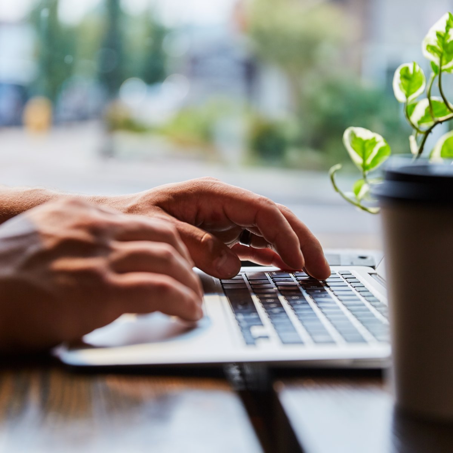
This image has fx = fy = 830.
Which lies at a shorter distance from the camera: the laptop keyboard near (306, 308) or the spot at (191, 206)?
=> laptop keyboard near (306, 308)
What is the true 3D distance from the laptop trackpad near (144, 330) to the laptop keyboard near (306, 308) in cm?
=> 12.4
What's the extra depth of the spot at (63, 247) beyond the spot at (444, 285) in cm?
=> 9.2
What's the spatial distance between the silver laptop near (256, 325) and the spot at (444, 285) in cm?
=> 14.7
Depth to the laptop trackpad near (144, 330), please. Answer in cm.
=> 56.7
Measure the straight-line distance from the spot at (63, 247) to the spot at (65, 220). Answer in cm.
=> 2.7
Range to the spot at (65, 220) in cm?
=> 58.6
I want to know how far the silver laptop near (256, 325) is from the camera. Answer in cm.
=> 57.4
